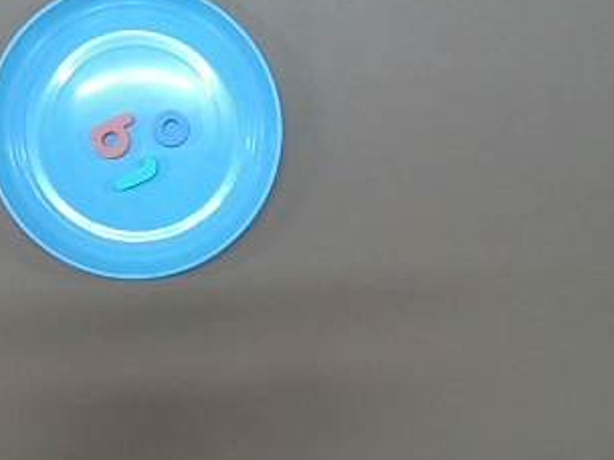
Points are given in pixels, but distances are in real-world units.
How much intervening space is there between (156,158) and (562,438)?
361mm

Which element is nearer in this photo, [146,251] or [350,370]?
[146,251]

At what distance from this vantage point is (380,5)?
21.48 inches

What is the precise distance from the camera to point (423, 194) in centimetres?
56.6

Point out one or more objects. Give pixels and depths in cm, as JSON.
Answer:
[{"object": "blue plate", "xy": [47, 180], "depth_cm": 51.8}]

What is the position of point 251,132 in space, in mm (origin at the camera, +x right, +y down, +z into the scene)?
(-39, -66, 532)

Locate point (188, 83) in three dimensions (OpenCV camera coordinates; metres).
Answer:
(-0.081, -0.099, 0.527)

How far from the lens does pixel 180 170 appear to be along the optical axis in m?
0.532

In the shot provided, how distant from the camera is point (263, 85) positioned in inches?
20.50

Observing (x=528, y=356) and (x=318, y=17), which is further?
(x=528, y=356)

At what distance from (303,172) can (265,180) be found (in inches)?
1.37

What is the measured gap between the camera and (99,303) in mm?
540

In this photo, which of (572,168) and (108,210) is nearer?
(108,210)

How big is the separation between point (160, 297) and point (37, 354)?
0.098 m

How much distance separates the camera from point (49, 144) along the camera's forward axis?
0.515 meters

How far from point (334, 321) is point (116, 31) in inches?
9.96

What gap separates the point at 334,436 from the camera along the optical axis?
57.8cm

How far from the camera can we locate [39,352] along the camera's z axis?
1.765ft
